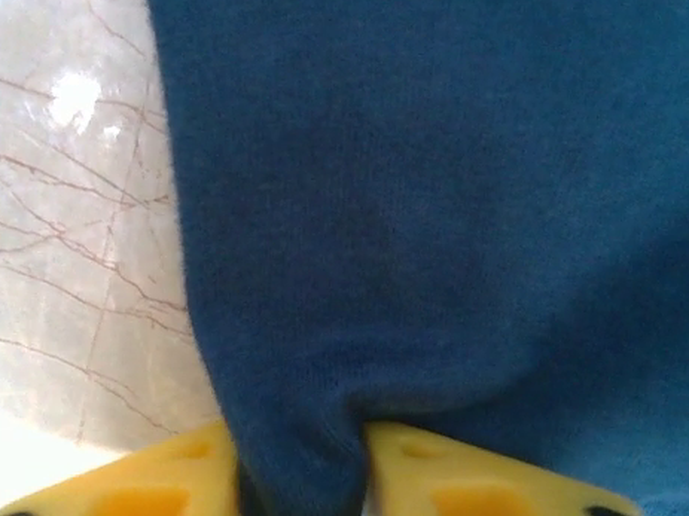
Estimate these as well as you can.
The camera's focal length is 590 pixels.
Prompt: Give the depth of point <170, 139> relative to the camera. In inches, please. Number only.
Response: 2.5

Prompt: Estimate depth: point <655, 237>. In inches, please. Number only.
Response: 2.9

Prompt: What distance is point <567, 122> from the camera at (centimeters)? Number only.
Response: 6.4

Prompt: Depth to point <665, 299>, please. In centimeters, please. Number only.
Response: 7.7

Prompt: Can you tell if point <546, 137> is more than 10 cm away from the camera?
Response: No

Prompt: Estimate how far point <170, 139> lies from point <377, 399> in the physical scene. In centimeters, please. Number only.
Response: 4.3

